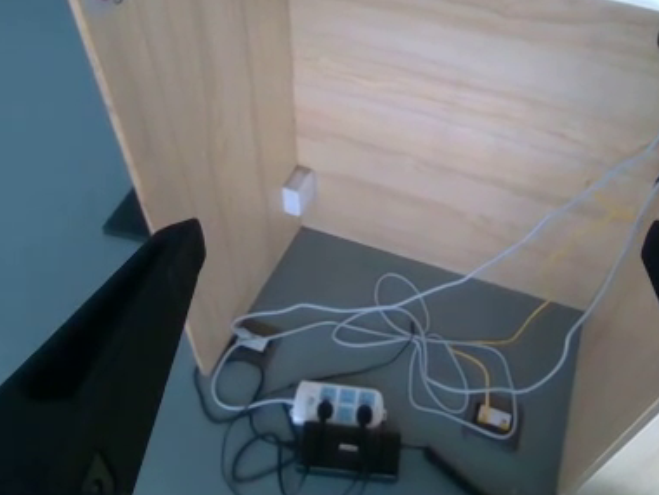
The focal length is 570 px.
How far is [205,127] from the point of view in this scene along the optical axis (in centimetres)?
88.8

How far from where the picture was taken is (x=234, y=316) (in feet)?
3.970

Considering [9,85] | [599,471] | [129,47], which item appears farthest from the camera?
[9,85]

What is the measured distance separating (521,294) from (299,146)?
1.953 feet

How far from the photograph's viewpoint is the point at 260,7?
3.053 ft

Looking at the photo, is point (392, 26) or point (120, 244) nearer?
point (392, 26)

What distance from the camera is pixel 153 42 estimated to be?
72.3 cm

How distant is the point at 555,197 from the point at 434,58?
0.354 metres

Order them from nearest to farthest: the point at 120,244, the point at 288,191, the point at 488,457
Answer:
the point at 488,457
the point at 288,191
the point at 120,244

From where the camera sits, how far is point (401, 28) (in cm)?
96.6

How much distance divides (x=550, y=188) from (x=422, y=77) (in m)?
0.322

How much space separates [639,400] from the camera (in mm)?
767

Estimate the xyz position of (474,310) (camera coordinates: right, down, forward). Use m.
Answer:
(0.325, 0.139, 1.262)

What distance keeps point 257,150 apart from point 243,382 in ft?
1.506

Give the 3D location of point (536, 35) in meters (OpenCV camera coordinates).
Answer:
(0.326, -0.332, 0.882)

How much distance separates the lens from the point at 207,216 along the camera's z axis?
983 mm

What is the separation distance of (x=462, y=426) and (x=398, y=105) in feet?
2.069

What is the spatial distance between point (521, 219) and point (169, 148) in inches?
27.38

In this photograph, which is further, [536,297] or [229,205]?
[536,297]

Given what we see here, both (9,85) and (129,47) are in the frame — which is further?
(9,85)

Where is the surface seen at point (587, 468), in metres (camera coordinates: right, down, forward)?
(0.422, 0.361, 0.901)

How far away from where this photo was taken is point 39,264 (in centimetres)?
134.2

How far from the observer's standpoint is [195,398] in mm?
1149
